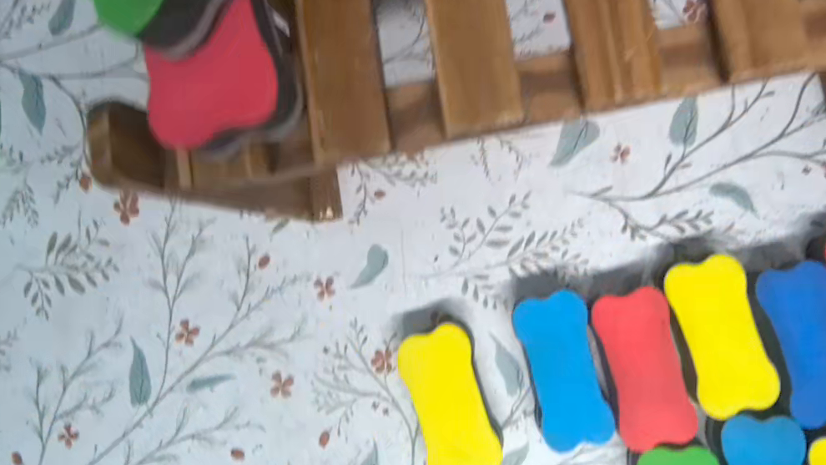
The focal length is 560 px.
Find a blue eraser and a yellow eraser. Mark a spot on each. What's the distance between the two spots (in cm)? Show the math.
Blue eraser: at (550, 320), depth ≈ 28.1 cm
Yellow eraser: at (433, 356), depth ≈ 28.3 cm
Offset in the image plane ≈ 6.1 cm
Depth offset = 28.3 - 28.1 = 0.2 cm
Straight-line distance = √(offset in the image plane² + depth offset²) = √(6.1² + 0.2²) = 6.1 cm
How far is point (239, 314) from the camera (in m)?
0.317
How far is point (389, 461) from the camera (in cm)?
29.9
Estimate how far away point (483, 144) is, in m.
0.314
